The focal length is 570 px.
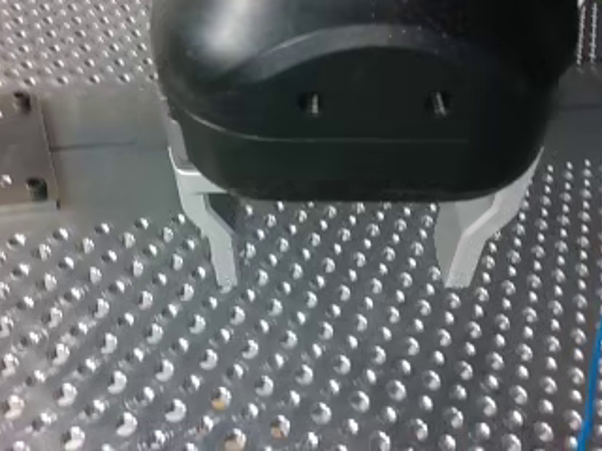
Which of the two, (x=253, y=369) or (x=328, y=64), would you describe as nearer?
(x=328, y=64)

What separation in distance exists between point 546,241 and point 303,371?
0.20 metres

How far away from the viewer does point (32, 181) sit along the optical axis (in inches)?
11.96

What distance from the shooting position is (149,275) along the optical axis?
28.5 centimetres

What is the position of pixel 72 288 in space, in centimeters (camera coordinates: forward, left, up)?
(27.0, 10.8, -3.0)

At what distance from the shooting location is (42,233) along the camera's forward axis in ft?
0.95

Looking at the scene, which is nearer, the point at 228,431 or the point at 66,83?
the point at 228,431

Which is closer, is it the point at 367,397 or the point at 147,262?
the point at 367,397

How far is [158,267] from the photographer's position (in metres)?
0.29

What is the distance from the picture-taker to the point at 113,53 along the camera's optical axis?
1.373ft

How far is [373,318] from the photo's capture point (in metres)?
0.29

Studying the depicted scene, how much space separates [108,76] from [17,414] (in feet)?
0.81

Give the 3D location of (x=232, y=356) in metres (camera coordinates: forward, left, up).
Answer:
(0.262, 0.032, -0.060)

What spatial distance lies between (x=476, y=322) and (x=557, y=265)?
0.273 ft

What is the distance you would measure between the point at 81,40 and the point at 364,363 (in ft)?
1.03

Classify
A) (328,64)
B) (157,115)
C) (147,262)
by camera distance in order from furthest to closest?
(157,115) > (147,262) > (328,64)

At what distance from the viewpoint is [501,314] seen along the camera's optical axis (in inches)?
12.40

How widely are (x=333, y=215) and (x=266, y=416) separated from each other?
0.14 m

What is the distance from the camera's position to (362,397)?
0.26m

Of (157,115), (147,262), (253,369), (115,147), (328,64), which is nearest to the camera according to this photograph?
(328,64)

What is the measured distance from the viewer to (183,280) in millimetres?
287

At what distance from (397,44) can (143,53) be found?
0.39 meters

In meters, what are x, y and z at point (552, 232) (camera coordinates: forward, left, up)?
(0.376, -0.165, -0.004)
